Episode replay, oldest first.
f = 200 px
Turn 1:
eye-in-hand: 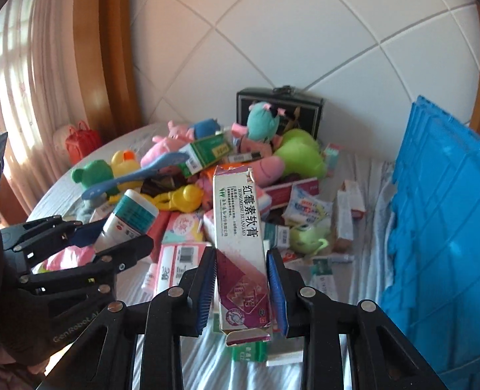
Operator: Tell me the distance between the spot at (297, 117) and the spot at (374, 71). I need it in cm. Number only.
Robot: 36.1
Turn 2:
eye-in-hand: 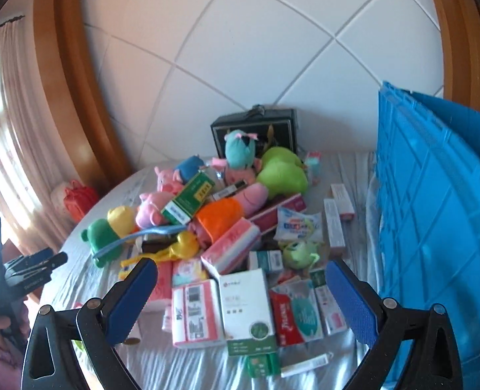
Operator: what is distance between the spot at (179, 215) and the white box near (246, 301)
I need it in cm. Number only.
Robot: 21.1
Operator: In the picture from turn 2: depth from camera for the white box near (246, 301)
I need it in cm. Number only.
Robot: 28.2
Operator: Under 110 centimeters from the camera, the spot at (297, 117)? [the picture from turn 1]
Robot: Yes.
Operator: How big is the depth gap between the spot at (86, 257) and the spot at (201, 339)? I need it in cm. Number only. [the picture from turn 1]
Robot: 5.4
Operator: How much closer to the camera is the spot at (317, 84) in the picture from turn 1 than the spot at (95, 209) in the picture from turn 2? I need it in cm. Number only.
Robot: 12.0
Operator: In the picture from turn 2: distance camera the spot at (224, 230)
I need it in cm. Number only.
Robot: 40.1
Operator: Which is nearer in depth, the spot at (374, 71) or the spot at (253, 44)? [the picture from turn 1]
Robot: spot at (374, 71)
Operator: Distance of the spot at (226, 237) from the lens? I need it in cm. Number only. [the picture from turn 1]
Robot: 12.7
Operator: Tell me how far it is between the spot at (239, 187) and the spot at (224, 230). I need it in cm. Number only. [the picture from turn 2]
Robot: 15.4
